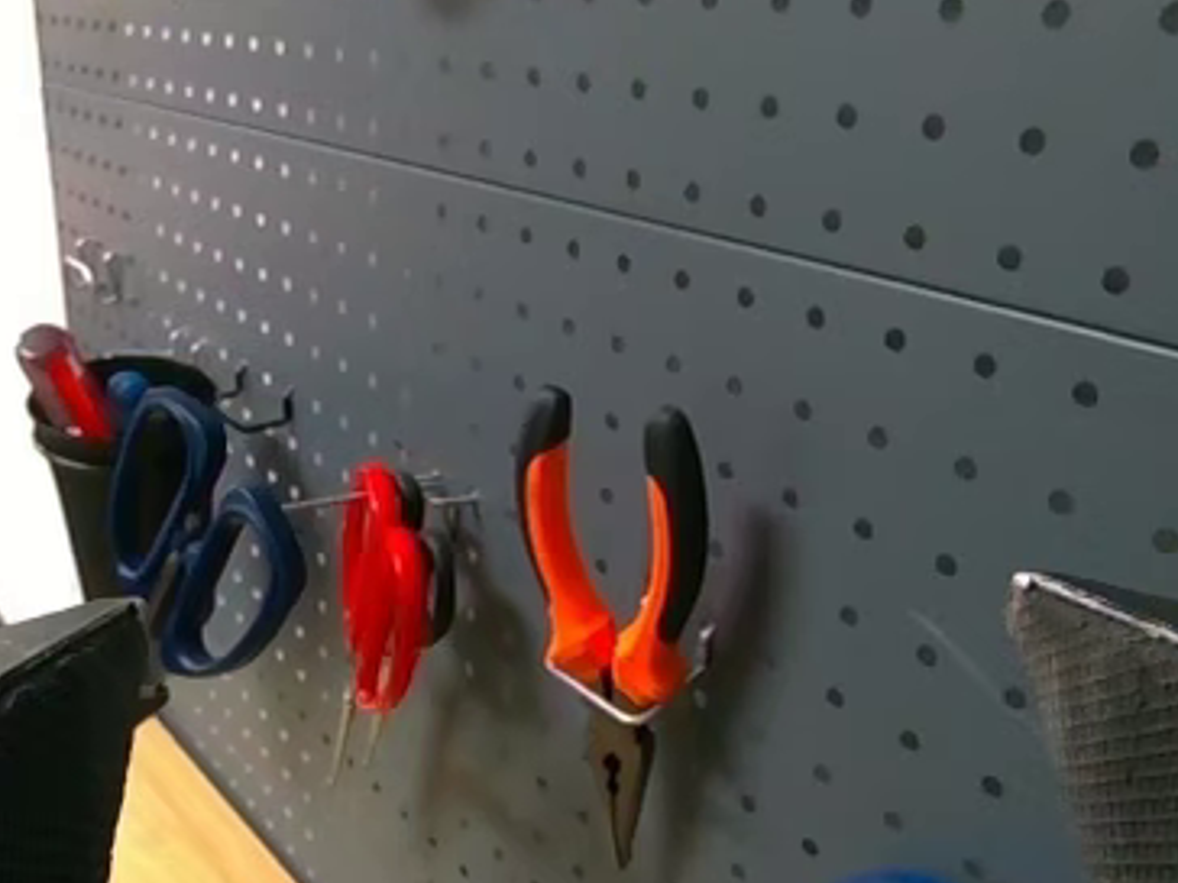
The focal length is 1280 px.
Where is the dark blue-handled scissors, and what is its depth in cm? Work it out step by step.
Position in the image: (179, 567)
Edges: (116, 567), (265, 490)
Size in the image = sqrt((265 - 116)^2 + (567 - 490)^2) = 168 px
True size: about 7.1 cm
Depth = focal length * true size / size in the image = 1280 * 7.1 / 168 = 54.1 cm
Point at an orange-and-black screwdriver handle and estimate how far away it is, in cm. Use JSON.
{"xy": [648, 667], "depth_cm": 33.9}
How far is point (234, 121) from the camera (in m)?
0.53
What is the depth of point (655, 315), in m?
0.34
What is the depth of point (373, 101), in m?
0.43
